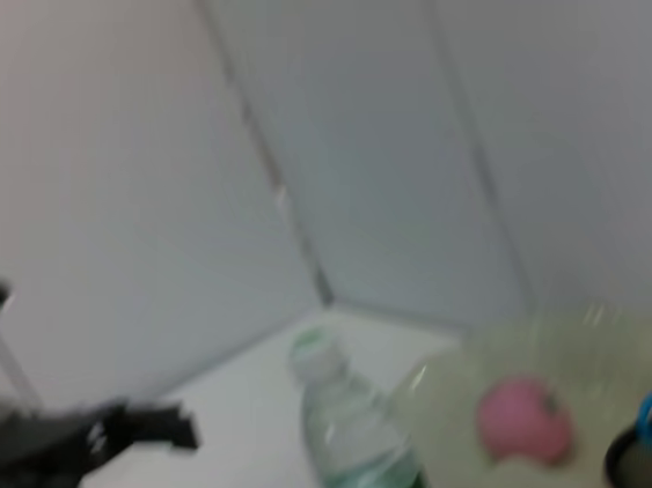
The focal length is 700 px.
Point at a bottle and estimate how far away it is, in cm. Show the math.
Pixel: (367, 468)
Opposite edges: (315, 469), (402, 431)
Size in the image = sqrt((402 - 315)**2 + (469 - 431)**2) = 95 px
Physical size ~ 5.3 cm
Depth = focal length * physical size / size in the image = 700 * 5.3 / 95 = 39.1 cm
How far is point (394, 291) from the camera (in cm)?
83.5
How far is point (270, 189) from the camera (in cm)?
94.5
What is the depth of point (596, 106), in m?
0.47
